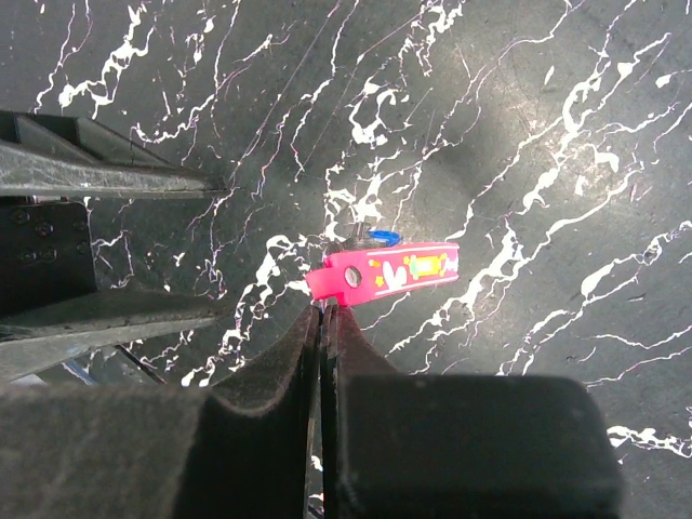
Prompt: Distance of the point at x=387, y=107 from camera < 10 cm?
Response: nope

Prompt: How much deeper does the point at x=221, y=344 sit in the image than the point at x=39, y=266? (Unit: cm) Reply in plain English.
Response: 22.6 cm farther.

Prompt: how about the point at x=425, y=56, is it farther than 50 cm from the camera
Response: nope

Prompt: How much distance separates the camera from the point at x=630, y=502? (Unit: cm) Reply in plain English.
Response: I'd say 32.4 cm.

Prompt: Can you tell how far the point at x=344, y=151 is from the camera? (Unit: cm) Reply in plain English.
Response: 29.8 cm or so.

